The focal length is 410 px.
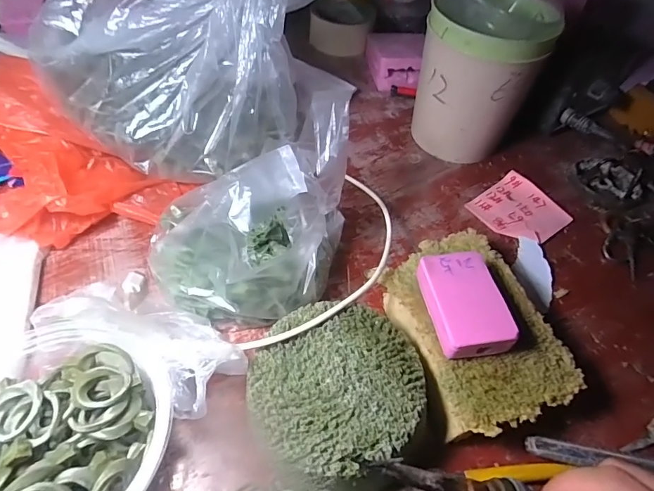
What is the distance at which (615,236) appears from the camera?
368 mm

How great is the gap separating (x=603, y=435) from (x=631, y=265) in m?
0.159

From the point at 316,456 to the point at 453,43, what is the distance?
1.069 feet

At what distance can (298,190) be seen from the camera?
0.267 metres

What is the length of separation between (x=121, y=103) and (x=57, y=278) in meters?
0.149

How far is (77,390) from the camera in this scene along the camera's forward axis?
224 millimetres

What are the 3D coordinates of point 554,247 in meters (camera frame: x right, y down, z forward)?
(0.207, 0.002, 0.366)

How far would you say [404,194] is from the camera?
1.317 feet

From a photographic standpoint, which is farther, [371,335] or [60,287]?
[60,287]

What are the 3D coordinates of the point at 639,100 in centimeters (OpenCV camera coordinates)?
(36.6, -16.9, 46.4)

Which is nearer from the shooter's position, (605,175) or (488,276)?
(488,276)

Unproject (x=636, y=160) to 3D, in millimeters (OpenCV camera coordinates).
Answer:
(314, -86, 403)

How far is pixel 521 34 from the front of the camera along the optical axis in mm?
360

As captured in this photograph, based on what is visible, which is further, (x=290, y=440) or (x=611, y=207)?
(x=611, y=207)

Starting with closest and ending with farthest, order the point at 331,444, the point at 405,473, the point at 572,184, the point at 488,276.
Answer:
the point at 405,473 → the point at 331,444 → the point at 488,276 → the point at 572,184

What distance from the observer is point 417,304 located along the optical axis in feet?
0.904

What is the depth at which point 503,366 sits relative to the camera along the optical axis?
253 mm

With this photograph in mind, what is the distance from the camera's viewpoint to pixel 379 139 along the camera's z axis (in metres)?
0.450

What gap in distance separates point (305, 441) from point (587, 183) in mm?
367

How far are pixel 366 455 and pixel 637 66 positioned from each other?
50.4 centimetres

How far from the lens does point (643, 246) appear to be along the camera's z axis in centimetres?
36.1

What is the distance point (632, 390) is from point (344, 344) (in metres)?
0.218

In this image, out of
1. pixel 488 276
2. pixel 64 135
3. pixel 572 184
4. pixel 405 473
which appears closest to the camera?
pixel 405 473
